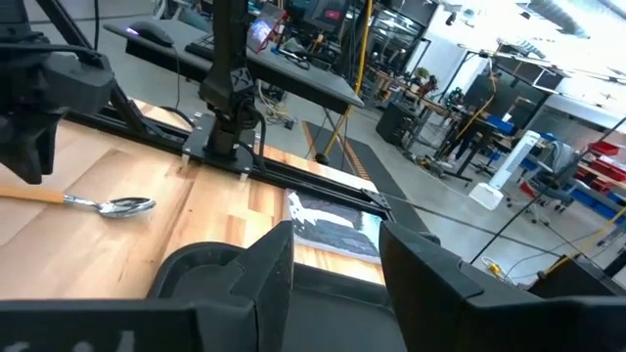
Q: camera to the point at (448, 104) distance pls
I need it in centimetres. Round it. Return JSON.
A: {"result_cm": 427}
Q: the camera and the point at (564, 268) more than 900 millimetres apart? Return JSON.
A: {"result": true}
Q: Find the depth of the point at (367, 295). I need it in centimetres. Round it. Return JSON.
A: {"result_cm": 45}
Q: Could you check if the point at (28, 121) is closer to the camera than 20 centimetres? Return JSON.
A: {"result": false}
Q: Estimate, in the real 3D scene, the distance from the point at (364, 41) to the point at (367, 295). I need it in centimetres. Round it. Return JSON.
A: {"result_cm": 87}
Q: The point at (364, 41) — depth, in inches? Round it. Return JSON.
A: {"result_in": 41}
